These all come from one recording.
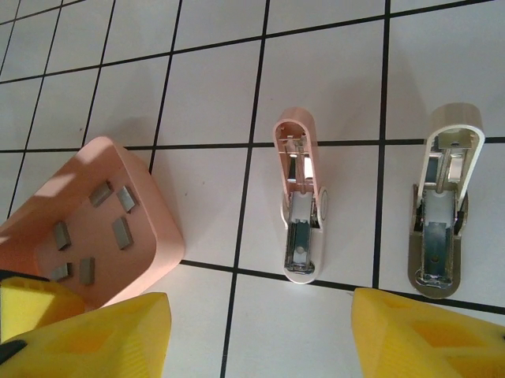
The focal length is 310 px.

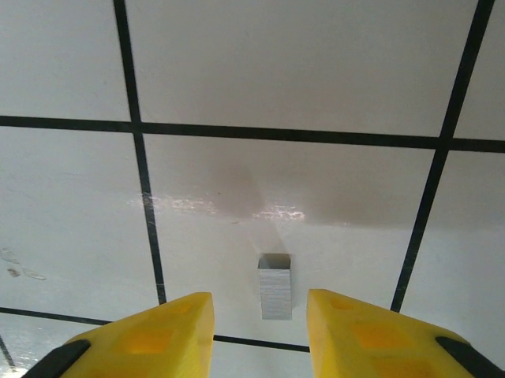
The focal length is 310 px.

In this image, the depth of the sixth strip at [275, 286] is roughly 0.127 metres.
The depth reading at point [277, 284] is 0.126 metres.
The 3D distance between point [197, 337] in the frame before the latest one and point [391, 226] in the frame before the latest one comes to 0.165 metres.
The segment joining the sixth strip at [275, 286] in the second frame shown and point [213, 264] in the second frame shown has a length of 0.027 metres.
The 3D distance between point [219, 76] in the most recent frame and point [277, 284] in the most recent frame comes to 0.082 metres.
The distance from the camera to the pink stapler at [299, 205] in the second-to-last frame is 0.206 metres.
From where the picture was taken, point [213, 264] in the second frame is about 0.129 metres away.
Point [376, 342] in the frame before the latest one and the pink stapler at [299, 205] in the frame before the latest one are 0.135 metres apart.
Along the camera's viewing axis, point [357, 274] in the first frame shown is 0.204 metres out.
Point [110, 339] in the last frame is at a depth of 0.064 metres.
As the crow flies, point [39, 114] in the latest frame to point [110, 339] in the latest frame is 0.087 metres.
